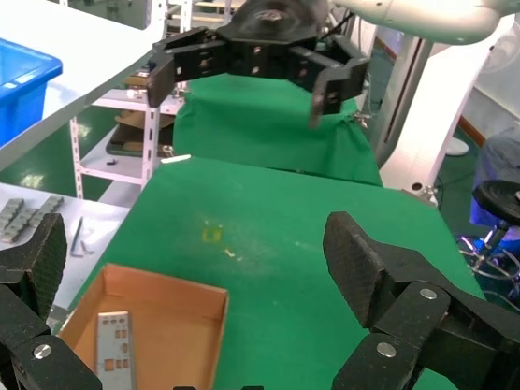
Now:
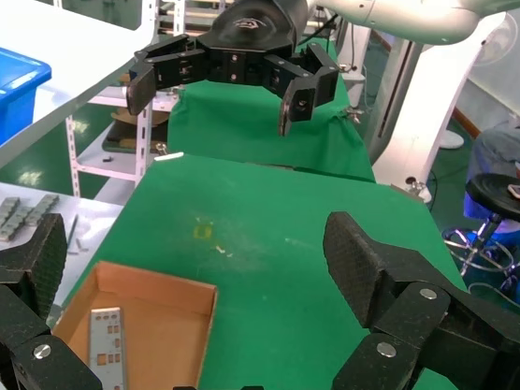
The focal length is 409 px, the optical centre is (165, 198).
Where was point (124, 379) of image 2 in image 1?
[133, 385]
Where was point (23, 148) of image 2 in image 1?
[31, 145]
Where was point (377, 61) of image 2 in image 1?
[381, 68]
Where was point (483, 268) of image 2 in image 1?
[490, 276]
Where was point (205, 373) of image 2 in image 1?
[217, 380]
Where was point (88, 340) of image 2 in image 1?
[95, 345]
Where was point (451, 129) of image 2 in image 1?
[456, 136]
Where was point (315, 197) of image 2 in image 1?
[325, 201]
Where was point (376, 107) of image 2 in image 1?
[381, 112]
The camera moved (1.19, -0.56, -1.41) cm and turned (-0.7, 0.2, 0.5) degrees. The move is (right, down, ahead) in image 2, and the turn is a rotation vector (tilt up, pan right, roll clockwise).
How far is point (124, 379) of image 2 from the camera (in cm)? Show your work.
Match in image 1: (133, 385)
Lens distortion: small
With the camera's turn undone = (133, 385) rotated by (0.7, -0.2, -0.5) degrees = (133, 379)
Parallax in x = 133 - 124 = 9 px, too small to triangulate
Estimated depth: about 49.5 cm
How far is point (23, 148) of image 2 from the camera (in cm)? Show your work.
Match in image 1: (31, 145)
Lens distortion: small
With the camera's turn undone = (31, 145) rotated by (0.7, -0.2, -0.5) degrees = (29, 141)
Parallax in y = 141 - 148 = -7 px, too small to triangulate
Estimated depth: about 43.4 cm
